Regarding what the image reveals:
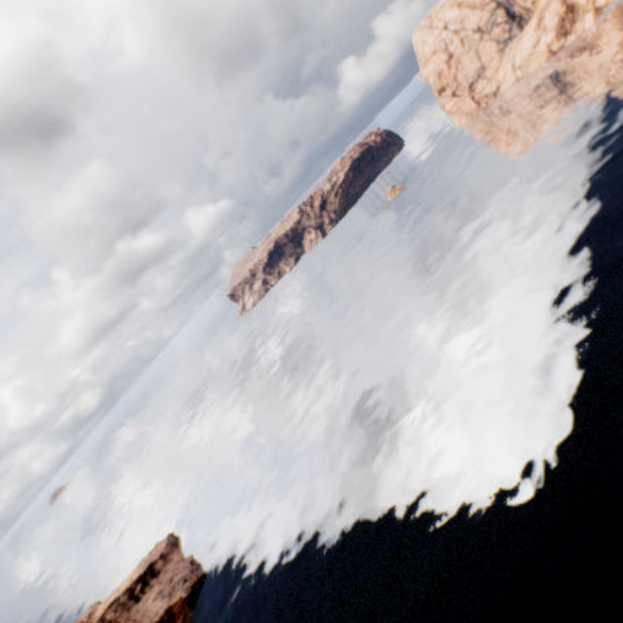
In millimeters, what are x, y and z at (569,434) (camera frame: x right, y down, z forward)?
(19230, 9055, 34064)

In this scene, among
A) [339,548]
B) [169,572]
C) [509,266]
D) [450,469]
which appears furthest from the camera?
[169,572]

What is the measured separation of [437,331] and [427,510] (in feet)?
82.7

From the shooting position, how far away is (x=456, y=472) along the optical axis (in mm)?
40667

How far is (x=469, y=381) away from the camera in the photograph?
47729 millimetres

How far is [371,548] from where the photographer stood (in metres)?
42.8

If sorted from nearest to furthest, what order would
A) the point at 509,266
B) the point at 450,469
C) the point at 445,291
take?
the point at 450,469 < the point at 509,266 < the point at 445,291

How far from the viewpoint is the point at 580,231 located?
50051mm

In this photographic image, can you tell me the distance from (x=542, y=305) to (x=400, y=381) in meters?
19.8

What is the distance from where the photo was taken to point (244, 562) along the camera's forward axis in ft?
193

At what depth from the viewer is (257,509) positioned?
216 ft

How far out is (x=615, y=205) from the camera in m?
48.3

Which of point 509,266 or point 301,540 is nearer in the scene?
point 301,540

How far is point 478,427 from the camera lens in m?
42.2

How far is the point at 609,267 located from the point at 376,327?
38792 mm

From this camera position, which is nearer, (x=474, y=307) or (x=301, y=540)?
(x=301, y=540)

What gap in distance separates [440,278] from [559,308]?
2687 cm

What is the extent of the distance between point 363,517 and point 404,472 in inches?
235

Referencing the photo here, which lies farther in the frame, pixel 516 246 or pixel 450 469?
pixel 516 246

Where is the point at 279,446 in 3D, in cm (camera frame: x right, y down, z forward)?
(-475, 2120, 7472)

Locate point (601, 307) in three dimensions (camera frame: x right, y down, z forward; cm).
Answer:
(2575, -45, 4007)

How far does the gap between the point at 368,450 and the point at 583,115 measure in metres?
61.2

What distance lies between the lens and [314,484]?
191 ft
